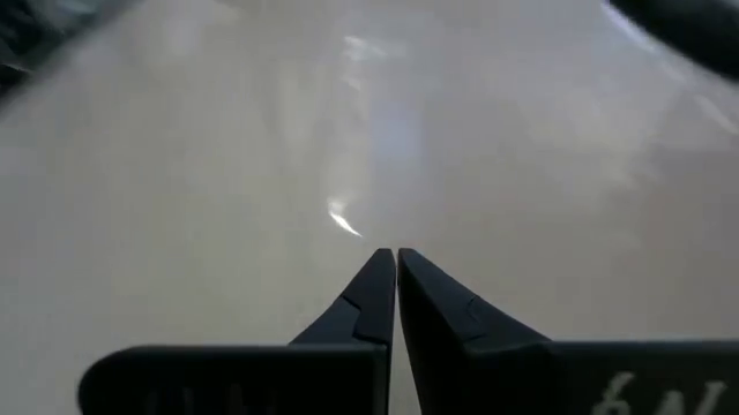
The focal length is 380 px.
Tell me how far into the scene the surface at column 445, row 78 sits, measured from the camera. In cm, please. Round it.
25 cm
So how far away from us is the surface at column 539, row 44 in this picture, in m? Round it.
0.28 m
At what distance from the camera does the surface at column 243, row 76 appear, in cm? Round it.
25 cm
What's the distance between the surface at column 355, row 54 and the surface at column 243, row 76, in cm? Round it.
8 cm
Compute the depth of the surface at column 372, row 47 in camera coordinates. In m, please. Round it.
0.27 m
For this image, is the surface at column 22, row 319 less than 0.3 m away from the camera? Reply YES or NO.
YES
